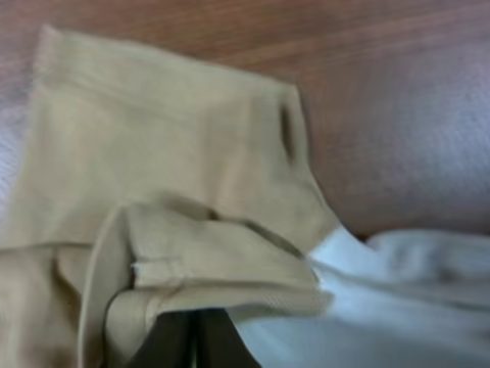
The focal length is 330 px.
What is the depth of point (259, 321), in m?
0.105
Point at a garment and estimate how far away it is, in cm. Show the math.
Position in the image: (169, 218)
Endpoints: (12, 197), (436, 275)
Apparent size = sqrt((436 - 12)^2 + (275 - 197)^2) = 431 px
Physical size: about 13.8 cm
Distance = focal length * physical size / apparent size = 330 * 13.8 / 431 = 10.6 cm
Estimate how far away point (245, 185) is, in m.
0.105
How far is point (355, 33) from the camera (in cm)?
10.5
